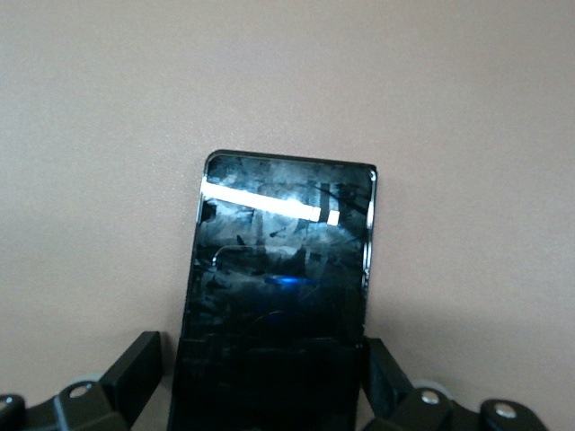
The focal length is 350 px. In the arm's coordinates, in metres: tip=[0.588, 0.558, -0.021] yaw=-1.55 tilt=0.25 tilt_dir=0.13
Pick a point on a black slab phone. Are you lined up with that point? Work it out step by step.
Black slab phone: pixel (278, 287)
Going straight down, the gripper lands at: (266, 343)
Gap right in the image ≈ 0.007 m
Gap up in the image ≈ 0.028 m
Image right, in the arm's axes = (cos(yaw), sin(yaw)) = (cos(-1.55), sin(-1.55)) = (0.021, -1.000)
Image up, in the arm's axes = (-sin(yaw), cos(yaw)) = (1.000, 0.021)
Move = gap right * image right + gap up * image up = 0.007 * (0.021, -1.000) + 0.028 * (1.000, 0.021) = (0.028, -0.006) m
Goal = tip + move = (0.588, 0.558) + (0.028, -0.006) = (0.616, 0.552) m
Length of the move = sqrt(0.028^2 + (-0.006)^2) = 0.029 m
Lined up (within 0.02 m)? 0.029 >= 0.02, so no
